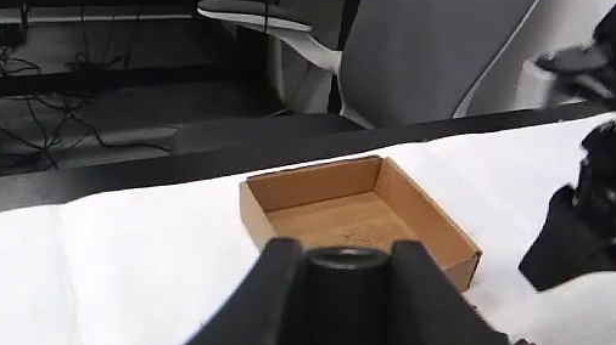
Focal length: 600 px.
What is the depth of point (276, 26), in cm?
131.2
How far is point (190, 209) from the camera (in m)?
0.542
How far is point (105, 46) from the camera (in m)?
2.320
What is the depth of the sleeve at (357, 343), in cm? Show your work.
Real size ≈ 1.4 cm
Edges: (307, 342), (388, 344)
Size in pixels = √((388 − 307)² + (344 − 342)²) = 81 px
Distance from the camera = focal length × real size / size in pixels = 600 × 1.4 / 81 = 10.4 cm
